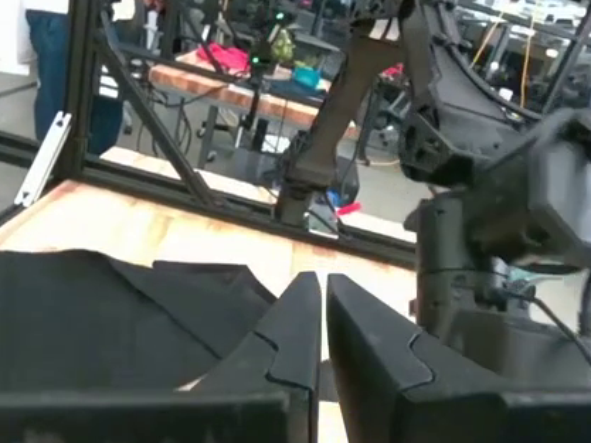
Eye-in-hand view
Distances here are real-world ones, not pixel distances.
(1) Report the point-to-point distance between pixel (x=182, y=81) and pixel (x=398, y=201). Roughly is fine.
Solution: That's roughly 223 cm.
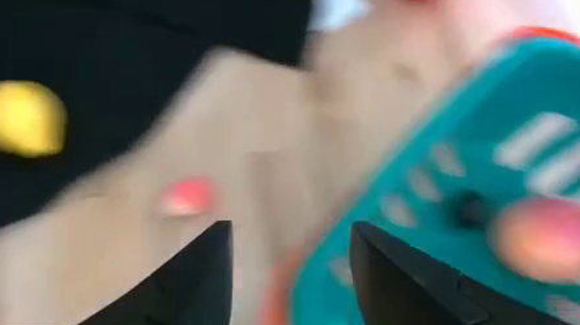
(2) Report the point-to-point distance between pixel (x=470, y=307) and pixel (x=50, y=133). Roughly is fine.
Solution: That's roughly 29 cm.
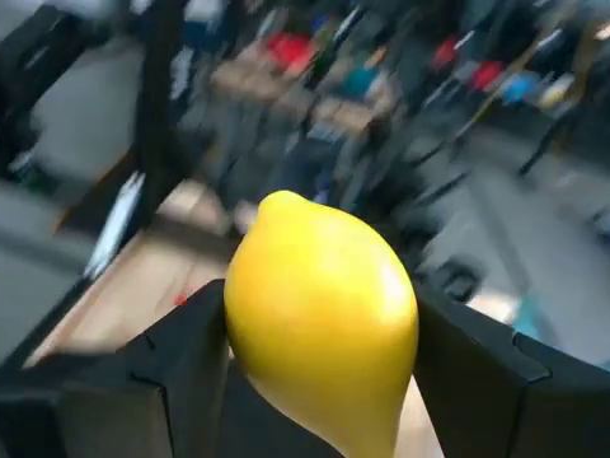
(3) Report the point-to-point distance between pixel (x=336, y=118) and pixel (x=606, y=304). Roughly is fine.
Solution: That's roughly 237 cm.
